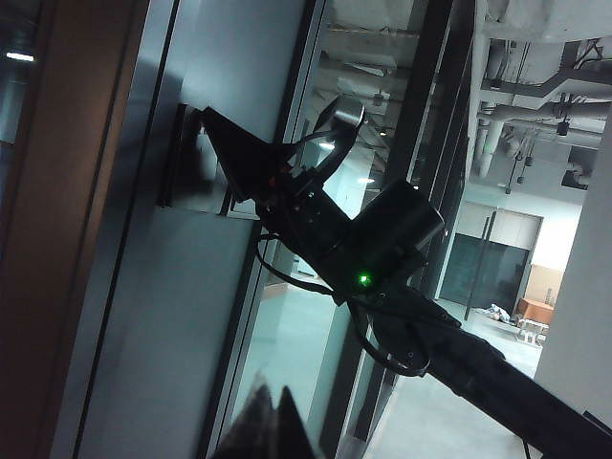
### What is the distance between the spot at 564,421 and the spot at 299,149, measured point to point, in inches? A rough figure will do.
about 13 inches

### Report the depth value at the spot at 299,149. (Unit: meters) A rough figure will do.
about 0.39 meters

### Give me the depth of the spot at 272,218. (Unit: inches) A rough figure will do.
about 15 inches

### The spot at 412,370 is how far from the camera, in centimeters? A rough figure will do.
about 37 centimeters

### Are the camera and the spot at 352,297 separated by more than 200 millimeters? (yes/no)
yes

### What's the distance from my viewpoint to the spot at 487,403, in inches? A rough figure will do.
about 15 inches

